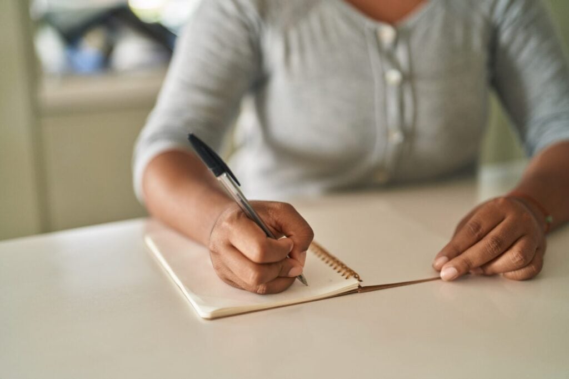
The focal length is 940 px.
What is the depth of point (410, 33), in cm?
100.6
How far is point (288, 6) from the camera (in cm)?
99.1
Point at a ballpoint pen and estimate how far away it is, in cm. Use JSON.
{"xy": [230, 184], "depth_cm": 72.3}
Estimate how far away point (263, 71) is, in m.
1.022
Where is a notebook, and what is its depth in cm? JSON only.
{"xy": [324, 265], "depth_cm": 76.7}
